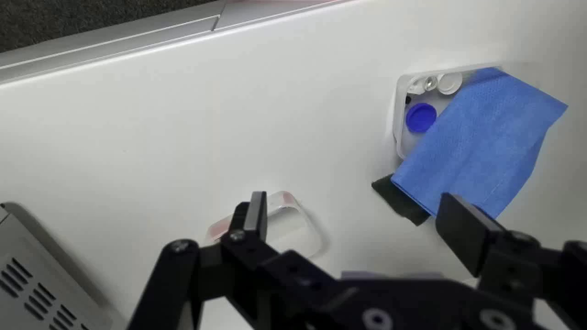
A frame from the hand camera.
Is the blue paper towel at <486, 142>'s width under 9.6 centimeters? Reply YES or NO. NO
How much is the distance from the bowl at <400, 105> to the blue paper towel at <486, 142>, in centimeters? The distance is about 11.0 centimeters.
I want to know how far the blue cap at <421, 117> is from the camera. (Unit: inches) It's roughly 17.0 inches from the lens.
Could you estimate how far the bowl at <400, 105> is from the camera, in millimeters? The bowl at <400, 105> sits about 420 millimeters away.
